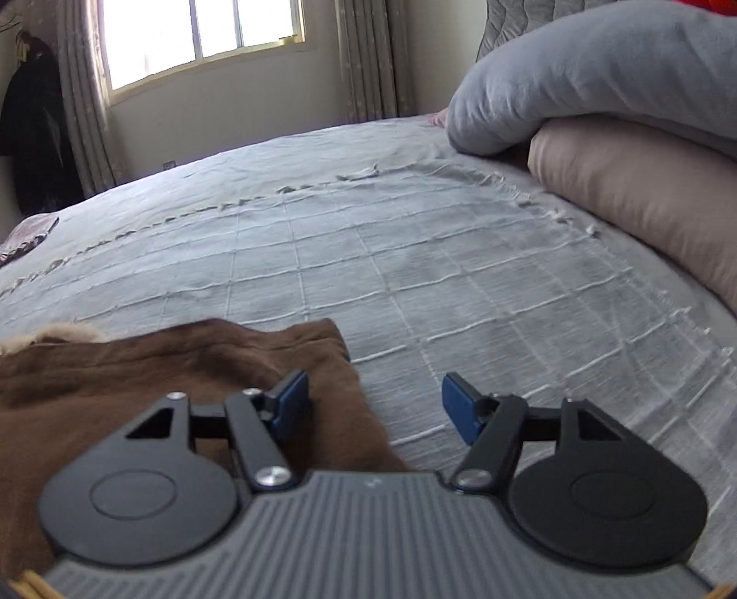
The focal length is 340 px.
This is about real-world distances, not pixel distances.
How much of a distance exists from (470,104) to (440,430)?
584 mm

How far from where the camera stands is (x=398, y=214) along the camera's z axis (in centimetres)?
40.3

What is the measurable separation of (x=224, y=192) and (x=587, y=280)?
0.589 metres

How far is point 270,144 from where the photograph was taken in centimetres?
95.9

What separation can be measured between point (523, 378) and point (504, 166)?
0.466 metres

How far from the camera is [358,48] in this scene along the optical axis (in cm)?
159.5

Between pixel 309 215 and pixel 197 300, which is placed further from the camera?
pixel 309 215

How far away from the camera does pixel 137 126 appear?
1.511m

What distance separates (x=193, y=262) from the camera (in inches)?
14.05

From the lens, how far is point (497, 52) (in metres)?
0.490

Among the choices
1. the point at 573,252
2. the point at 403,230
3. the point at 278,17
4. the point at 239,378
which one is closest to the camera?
the point at 239,378

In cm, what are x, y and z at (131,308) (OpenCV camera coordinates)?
(-25.1, 1.1, 29.3)

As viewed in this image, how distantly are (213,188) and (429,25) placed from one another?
1.723 m

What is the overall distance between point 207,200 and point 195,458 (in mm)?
593

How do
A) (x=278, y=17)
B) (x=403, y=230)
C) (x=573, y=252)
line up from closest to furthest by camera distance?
(x=573, y=252)
(x=403, y=230)
(x=278, y=17)

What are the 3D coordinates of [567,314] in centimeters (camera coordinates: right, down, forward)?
(14.8, 1.3, 22.9)

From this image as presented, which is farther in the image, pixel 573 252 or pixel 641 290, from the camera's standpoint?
pixel 573 252

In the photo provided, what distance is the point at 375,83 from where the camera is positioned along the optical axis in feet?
5.729

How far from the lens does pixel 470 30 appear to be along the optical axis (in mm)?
1214

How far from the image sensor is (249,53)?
1556mm

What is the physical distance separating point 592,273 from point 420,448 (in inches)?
8.90

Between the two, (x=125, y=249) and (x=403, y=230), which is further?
(x=125, y=249)

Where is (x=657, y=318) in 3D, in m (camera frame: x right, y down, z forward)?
(0.235, 0.018, 0.208)
